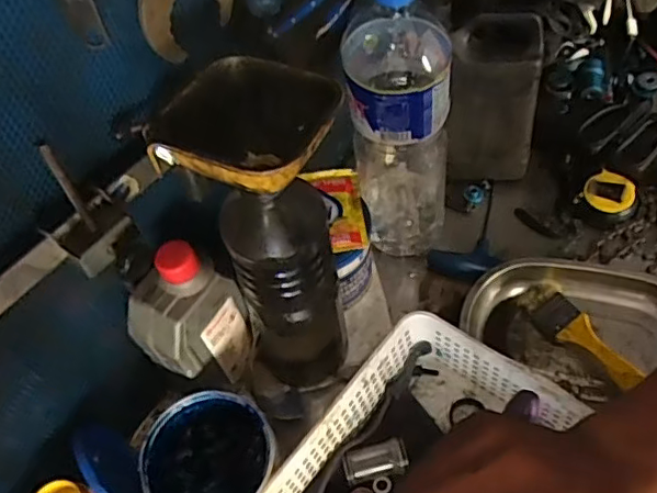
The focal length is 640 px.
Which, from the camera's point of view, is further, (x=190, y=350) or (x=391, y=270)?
(x=391, y=270)

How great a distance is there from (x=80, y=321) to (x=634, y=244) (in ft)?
1.729

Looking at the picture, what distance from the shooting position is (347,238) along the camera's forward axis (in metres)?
0.585

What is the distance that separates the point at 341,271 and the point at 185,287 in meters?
0.151

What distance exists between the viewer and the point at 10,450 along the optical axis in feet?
1.622

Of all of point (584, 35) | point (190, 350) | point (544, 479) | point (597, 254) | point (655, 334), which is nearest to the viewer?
point (544, 479)

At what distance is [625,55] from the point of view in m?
0.714

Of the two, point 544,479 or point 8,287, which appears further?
point 8,287

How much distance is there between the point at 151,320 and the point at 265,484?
152mm

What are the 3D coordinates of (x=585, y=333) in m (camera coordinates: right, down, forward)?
(0.236, 0.080, 0.565)

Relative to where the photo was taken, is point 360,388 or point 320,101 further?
point 360,388

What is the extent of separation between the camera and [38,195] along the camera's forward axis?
16.61 inches

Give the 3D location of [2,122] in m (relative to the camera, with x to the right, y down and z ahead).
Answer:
(-0.189, -0.072, 0.393)

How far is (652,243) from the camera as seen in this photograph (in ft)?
2.085

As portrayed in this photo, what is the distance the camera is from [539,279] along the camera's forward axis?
620mm

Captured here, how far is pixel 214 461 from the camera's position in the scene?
1.816 ft

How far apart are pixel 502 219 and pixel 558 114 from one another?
0.130m

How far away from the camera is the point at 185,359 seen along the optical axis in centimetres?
51.2

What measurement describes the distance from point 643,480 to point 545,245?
40.0 cm

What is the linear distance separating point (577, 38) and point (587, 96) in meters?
0.107

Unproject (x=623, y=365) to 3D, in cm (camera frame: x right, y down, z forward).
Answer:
(26.1, 10.5, 53.9)

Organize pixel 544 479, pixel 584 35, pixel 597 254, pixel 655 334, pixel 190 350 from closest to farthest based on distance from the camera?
pixel 544 479, pixel 190 350, pixel 655 334, pixel 597 254, pixel 584 35

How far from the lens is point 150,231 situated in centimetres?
49.7
